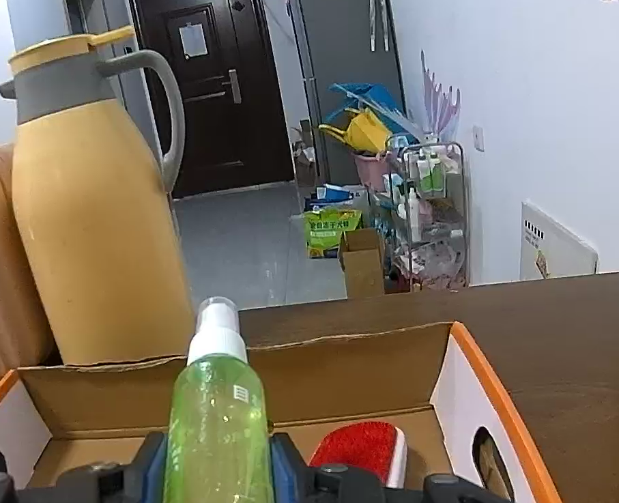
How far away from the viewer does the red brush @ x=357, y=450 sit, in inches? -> 10 inches.
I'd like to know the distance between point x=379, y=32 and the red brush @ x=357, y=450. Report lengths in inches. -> 111 inches.
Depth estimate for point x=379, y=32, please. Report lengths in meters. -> 2.69 meters.
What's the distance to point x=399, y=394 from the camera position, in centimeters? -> 34 centimeters.
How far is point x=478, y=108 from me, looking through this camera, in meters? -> 1.65 meters.
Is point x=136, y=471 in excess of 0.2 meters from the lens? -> No.
